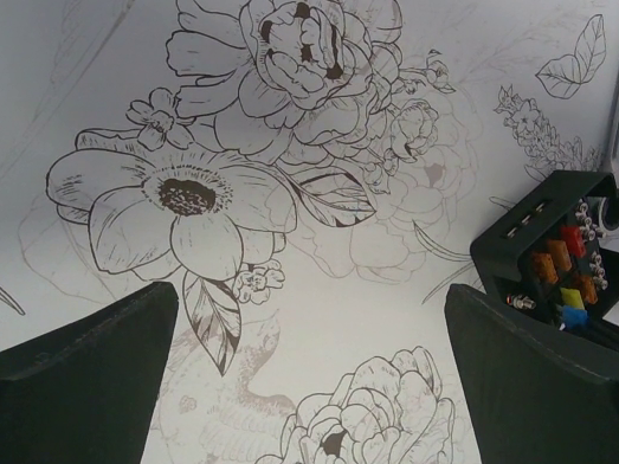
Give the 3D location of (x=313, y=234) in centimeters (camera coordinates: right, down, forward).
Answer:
(0.2, 0.1, 22.0)

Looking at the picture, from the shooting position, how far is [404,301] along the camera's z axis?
0.252 meters

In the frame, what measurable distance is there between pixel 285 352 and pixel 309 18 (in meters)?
0.153

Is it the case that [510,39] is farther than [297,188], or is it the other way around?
[510,39]

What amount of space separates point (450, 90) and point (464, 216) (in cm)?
6.9

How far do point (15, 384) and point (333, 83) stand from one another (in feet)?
0.572

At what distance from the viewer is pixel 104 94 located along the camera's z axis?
171 mm

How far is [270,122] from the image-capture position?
7.91 inches

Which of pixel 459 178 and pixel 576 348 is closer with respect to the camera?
pixel 576 348

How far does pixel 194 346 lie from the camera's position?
0.669 feet

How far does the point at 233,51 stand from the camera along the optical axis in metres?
0.189

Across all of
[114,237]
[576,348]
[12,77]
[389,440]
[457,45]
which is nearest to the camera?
[576,348]

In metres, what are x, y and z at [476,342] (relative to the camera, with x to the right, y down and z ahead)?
(0.044, 0.029, 0.120)

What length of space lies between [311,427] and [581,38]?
27.6 centimetres

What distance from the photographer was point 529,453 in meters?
0.089

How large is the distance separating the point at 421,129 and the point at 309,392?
146 mm

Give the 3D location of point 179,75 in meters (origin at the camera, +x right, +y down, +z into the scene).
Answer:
(-0.051, -0.061, 0.181)

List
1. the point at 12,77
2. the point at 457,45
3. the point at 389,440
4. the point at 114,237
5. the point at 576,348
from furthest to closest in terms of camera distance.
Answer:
the point at 389,440, the point at 457,45, the point at 114,237, the point at 12,77, the point at 576,348

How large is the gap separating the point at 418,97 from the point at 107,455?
7.91 inches

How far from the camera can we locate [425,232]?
25.0 centimetres

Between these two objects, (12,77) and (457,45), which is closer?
(12,77)

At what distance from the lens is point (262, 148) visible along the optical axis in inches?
7.93

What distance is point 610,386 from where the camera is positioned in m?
0.064
